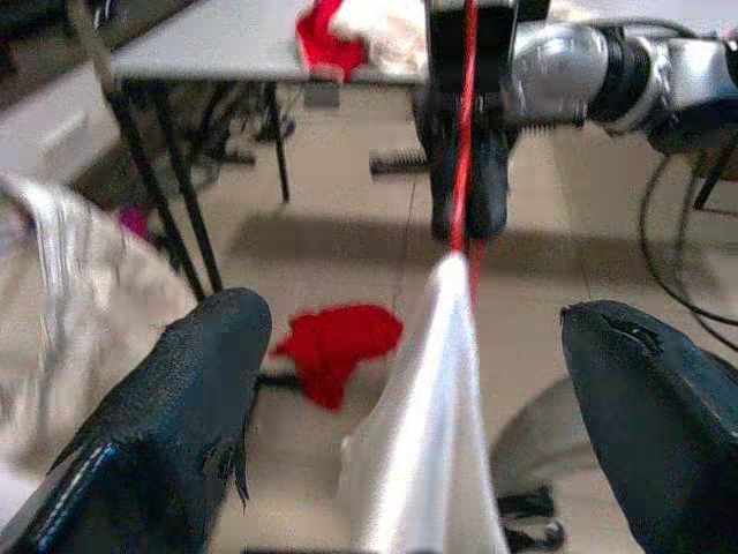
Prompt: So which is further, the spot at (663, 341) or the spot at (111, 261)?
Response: spot at (111, 261)

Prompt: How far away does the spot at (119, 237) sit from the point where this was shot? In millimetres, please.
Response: 530

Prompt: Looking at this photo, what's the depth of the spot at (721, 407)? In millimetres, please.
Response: 60

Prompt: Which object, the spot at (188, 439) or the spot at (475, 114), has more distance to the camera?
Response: spot at (475, 114)

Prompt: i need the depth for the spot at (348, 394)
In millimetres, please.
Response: 1083

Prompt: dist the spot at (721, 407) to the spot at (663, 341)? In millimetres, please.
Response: 16

